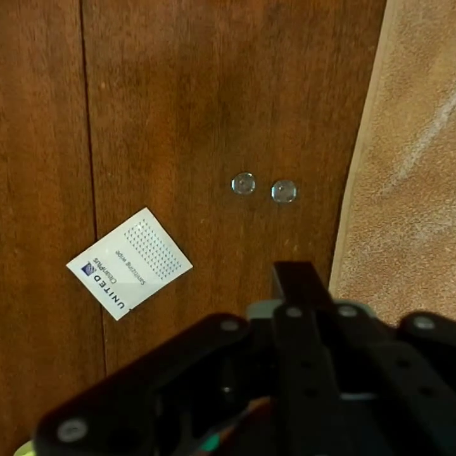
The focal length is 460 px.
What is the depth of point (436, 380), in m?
0.092
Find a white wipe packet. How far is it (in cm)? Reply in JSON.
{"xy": [135, 260], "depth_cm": 37.5}
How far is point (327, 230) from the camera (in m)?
0.391
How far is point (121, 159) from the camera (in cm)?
35.2
